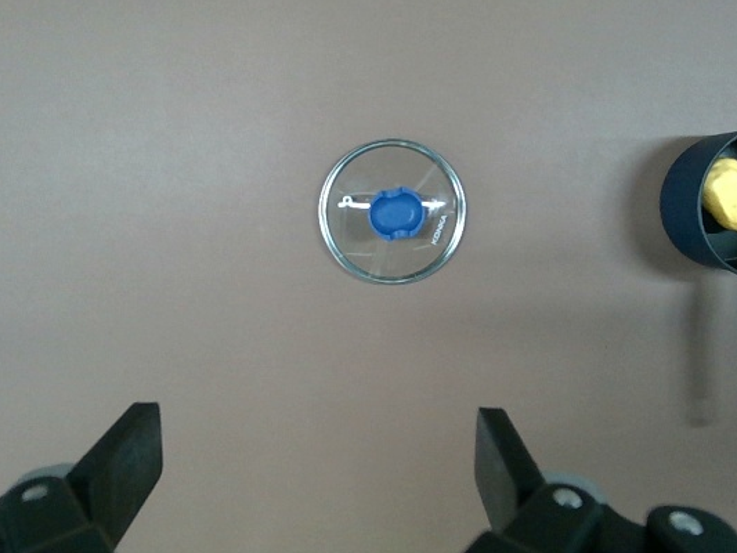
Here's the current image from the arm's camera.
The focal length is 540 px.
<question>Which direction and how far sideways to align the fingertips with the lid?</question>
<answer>5.4 centimetres right</answer>
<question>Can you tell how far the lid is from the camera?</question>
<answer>58.8 centimetres</answer>
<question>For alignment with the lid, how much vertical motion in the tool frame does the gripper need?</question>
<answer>6.5 centimetres up</answer>
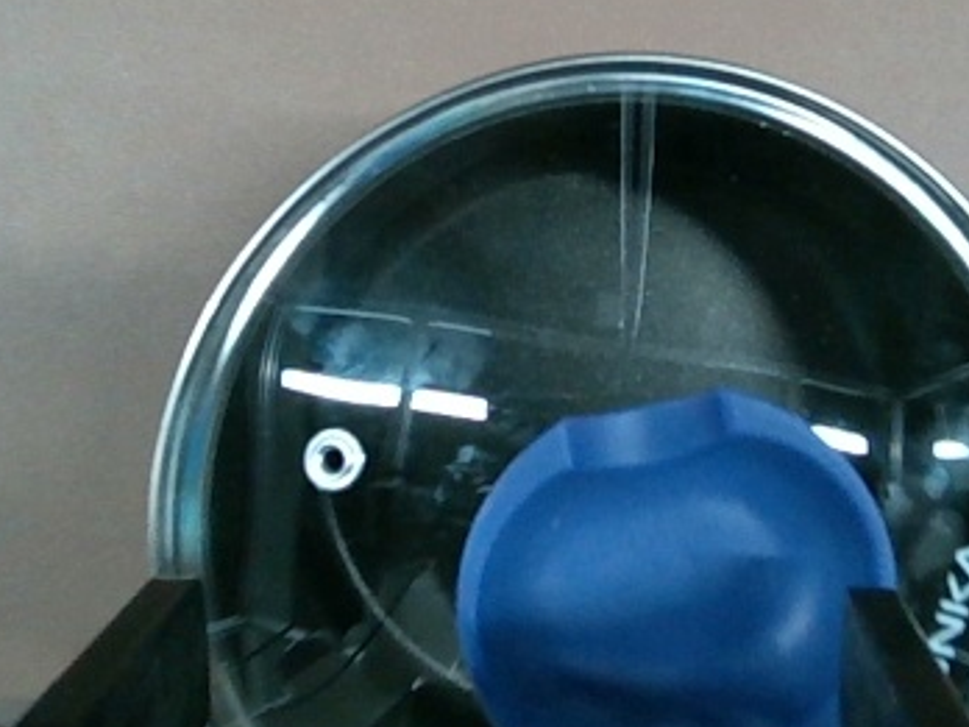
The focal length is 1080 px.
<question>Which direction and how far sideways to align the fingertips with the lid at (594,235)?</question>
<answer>1.0 centimetres right</answer>
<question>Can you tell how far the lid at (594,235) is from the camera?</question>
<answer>27.3 centimetres</answer>
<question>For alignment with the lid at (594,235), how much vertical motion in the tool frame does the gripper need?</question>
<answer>5.4 centimetres up</answer>
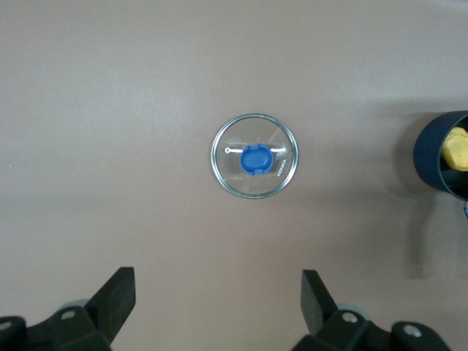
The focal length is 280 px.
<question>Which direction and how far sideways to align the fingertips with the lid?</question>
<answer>4.2 centimetres right</answer>
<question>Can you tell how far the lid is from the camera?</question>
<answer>52.2 centimetres</answer>
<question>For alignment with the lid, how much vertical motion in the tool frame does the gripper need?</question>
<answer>8.3 centimetres up</answer>
